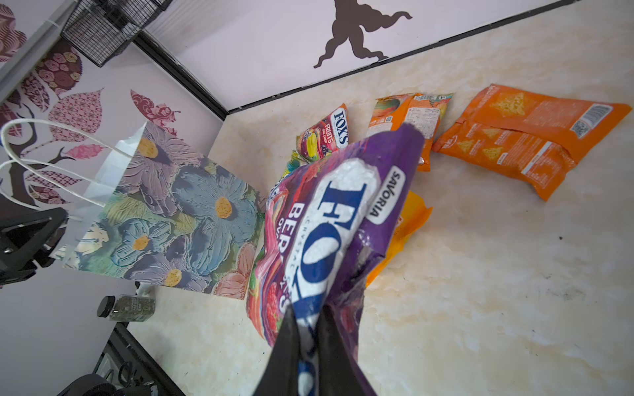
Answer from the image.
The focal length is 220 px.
Estimate the distance from the camera to the point at (x=544, y=66). I need it in millimetres. Return JSON.
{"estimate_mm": 321}

What's the distance from my viewpoint to the point at (x=129, y=106) in millimetres? Return JSON.
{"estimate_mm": 674}

Distance of the point at (x=424, y=84) from camera < 800 mm? Return JSON.
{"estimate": true}

Could you work out the distance between the point at (x=542, y=94) and the point at (x=280, y=239) in millimetres? Return JSON.
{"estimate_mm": 409}

Give the depth of the point at (x=280, y=239) relative to the camera. I need it in millimetres. Return JSON.
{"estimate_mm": 116}

I need the actual distance from the point at (x=129, y=106) to the point at (x=445, y=77), not the on-screen one. I need it in millimetres. Return JSON.
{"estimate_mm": 837}

Estimate the distance that separates the point at (x=237, y=239) and the point at (x=544, y=66). I need it in millimetres. Return JSON.
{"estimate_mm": 548}

